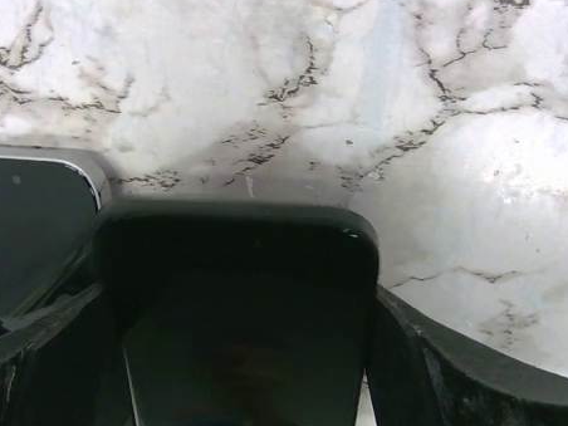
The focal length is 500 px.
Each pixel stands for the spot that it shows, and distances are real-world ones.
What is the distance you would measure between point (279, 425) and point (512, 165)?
0.328 ft

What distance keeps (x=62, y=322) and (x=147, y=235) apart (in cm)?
2.9

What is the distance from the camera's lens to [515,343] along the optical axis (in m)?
0.150

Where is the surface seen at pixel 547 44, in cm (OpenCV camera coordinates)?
(6.1, -3.9, 11.9)

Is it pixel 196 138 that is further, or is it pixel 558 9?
pixel 196 138

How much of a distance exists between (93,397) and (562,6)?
0.484ft

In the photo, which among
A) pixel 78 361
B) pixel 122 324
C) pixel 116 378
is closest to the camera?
pixel 78 361

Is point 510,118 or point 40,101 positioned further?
point 40,101

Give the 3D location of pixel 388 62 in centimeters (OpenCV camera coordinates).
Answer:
(2.6, -3.8, 12.6)

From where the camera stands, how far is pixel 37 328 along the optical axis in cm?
10.4

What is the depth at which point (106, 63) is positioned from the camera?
0.456 ft

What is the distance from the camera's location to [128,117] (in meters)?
0.144

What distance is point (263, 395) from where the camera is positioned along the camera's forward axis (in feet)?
0.472

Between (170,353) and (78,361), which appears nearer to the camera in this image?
(78,361)

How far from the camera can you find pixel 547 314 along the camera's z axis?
0.144 m

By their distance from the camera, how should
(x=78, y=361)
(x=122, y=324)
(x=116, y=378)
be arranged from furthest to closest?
(x=116, y=378)
(x=122, y=324)
(x=78, y=361)

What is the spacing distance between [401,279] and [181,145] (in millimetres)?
76

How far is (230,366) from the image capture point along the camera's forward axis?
0.460 feet

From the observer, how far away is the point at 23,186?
148 millimetres

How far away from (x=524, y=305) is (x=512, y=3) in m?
0.082

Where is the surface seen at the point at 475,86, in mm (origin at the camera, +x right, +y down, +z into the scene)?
(47, -31, 125)

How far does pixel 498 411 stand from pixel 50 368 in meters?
0.084

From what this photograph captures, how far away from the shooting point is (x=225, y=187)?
0.147m
